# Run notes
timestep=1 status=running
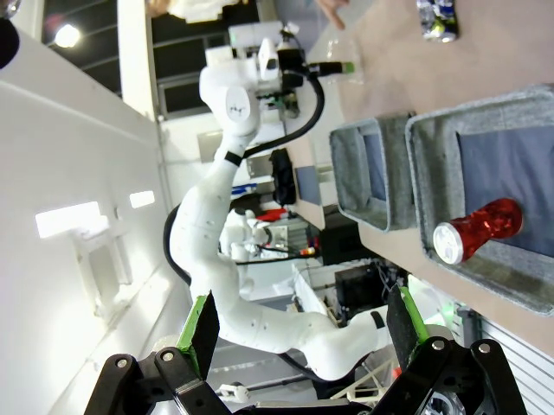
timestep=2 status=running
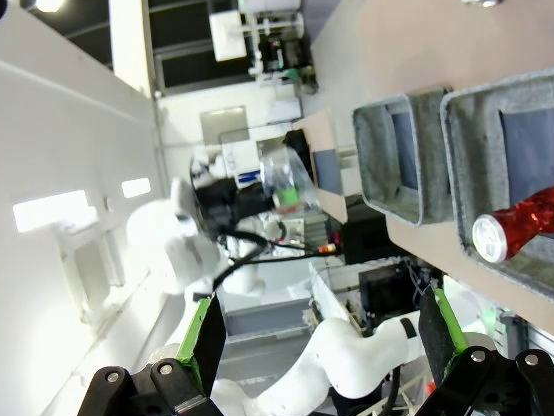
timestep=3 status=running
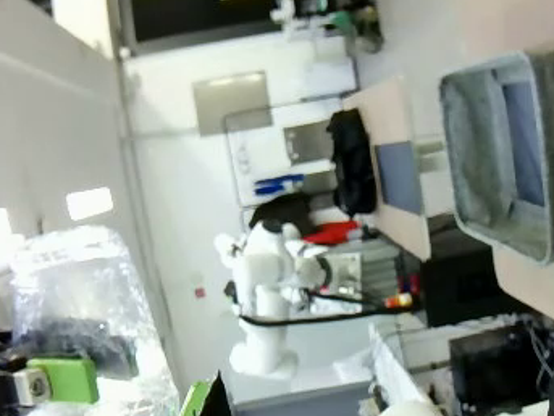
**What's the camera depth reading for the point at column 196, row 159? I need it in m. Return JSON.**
{"value_m": 5.74}

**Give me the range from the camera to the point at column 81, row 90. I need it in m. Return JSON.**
{"value_m": 4.66}

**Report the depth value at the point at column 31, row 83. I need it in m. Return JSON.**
{"value_m": 3.56}

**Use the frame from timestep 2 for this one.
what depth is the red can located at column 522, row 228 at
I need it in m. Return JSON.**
{"value_m": 0.30}

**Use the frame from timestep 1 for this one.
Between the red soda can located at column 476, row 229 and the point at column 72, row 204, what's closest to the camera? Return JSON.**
{"value": "red soda can located at column 476, row 229"}

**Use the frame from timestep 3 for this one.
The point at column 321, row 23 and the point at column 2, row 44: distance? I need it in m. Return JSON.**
{"value_m": 2.70}

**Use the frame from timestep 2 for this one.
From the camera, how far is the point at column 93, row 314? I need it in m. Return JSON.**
{"value_m": 2.45}

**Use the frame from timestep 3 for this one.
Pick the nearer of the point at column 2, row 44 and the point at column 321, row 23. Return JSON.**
{"value": "point at column 2, row 44"}

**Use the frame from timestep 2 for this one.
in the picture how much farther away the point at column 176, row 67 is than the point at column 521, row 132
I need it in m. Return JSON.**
{"value_m": 5.11}

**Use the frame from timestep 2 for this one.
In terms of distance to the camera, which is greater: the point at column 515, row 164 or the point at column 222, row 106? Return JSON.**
{"value": "point at column 222, row 106"}

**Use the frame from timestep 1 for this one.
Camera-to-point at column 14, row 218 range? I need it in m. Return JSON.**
{"value_m": 1.47}

